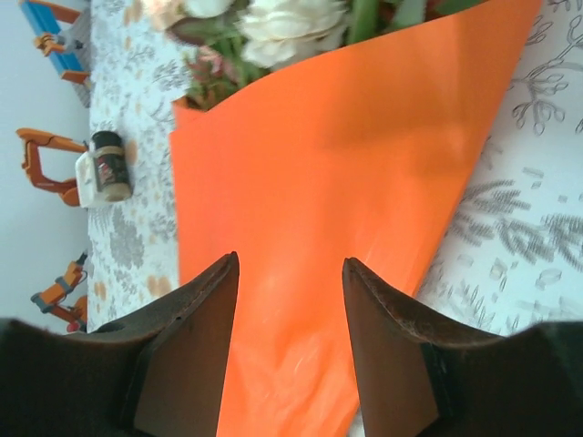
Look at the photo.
From where this photo was taken, how far away is the flowers at (274, 18) (centimetres)? A rough figure will do. Answer: 20 centimetres
In terms of distance from the camera, does pixel (496, 31) exceed the small dark-capped jar at (110, 164)? Answer: no
Which is closer: pixel (196, 417), pixel (361, 199)? Answer: pixel (196, 417)
I'm checking: the paper at (346, 182) further than 13 centimetres from the camera? Answer: yes
If I'm looking through this camera, how far away is pixel (423, 119) (centimetres)? A rough figure will do. Answer: 18 centimetres
